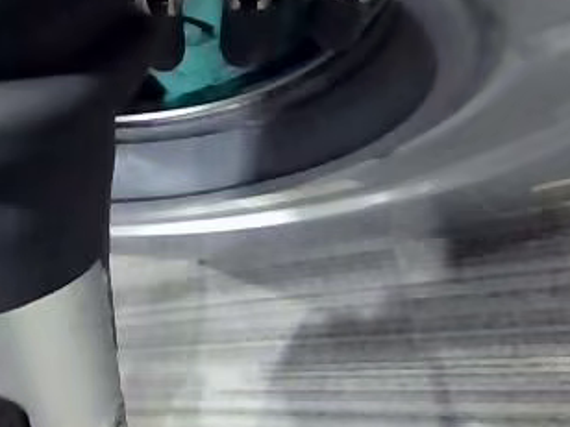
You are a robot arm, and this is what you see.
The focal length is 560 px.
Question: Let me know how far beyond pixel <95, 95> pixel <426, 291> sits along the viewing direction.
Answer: 57.6 cm

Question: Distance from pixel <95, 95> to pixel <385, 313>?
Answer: 61.8 cm

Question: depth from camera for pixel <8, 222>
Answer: 6.3 cm

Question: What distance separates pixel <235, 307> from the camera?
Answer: 73.6 cm

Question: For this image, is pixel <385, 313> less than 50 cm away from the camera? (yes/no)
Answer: No

